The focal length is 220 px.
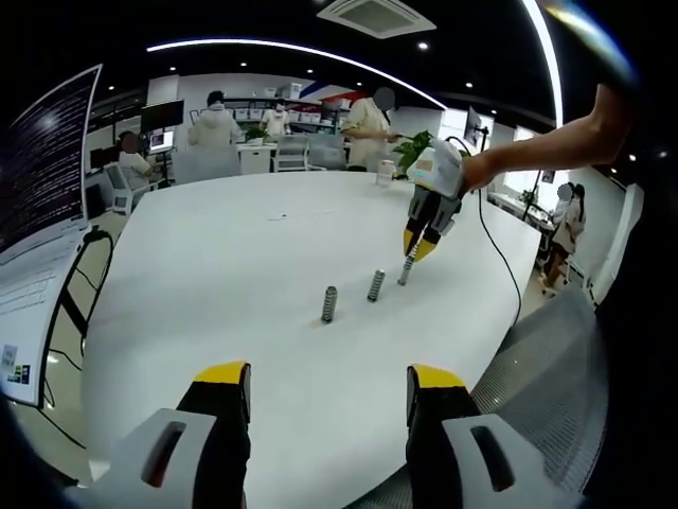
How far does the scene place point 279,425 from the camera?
17.8cm

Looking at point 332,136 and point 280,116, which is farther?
point 280,116

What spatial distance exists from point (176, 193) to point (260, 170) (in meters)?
2.245

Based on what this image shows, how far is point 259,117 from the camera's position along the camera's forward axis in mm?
4477

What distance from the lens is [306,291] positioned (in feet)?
1.186

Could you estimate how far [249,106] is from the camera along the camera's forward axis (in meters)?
4.266

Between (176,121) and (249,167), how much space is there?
136.5 cm

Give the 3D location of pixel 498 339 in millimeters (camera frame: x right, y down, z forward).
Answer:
(295, 134, 303)

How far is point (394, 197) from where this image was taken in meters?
0.962

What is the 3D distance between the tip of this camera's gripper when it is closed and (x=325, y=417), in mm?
128

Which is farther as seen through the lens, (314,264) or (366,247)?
(366,247)

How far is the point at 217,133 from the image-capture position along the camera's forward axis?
1797mm

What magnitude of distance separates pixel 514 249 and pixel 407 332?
2.507 ft

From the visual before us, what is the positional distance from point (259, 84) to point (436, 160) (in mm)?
6160

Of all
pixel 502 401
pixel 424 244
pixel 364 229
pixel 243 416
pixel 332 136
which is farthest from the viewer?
pixel 332 136

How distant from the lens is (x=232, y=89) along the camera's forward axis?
383.8 centimetres

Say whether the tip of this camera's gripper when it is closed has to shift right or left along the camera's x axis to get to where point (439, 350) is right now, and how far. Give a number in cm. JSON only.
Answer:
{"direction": "right", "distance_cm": 15.0}

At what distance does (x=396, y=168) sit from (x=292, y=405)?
5.039 feet

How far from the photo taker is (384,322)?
12.67 inches

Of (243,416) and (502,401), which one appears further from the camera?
(502,401)

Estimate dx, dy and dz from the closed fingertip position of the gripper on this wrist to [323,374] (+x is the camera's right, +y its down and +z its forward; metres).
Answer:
(-0.015, 0.070, 0.123)

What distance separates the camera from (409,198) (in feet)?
3.280

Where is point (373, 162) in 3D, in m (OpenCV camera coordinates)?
(0.295, -0.751, 1.513)

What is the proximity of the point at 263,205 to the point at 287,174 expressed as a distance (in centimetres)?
51.3

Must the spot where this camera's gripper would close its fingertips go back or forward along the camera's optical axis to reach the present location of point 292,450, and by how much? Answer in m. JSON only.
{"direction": "forward", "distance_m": 0.043}

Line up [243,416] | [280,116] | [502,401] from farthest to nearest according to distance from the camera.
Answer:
[280,116]
[502,401]
[243,416]

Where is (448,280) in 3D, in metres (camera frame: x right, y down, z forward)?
(0.251, 0.034, 0.442)
